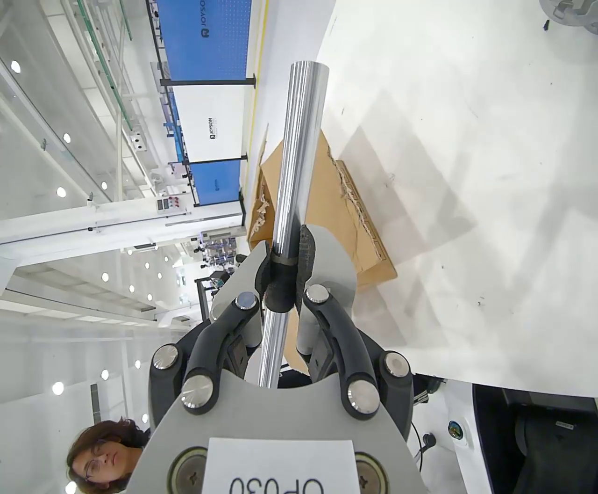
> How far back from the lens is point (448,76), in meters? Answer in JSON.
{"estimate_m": 0.22}
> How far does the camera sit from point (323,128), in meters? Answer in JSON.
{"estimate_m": 0.47}
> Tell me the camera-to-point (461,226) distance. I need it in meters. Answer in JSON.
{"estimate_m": 0.24}
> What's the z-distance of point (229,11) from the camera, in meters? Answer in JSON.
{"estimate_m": 2.17}
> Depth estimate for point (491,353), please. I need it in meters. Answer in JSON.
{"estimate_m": 0.22}
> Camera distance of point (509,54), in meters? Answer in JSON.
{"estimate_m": 0.16}
